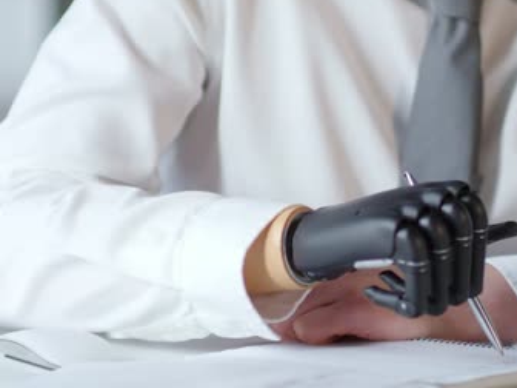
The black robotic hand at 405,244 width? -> Approx. 8.1 centimetres
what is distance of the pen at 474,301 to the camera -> Approx. 122.8 centimetres
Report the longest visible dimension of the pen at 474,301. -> Approx. 14.0 centimetres
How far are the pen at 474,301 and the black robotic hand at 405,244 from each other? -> Approx. 10.1 centimetres
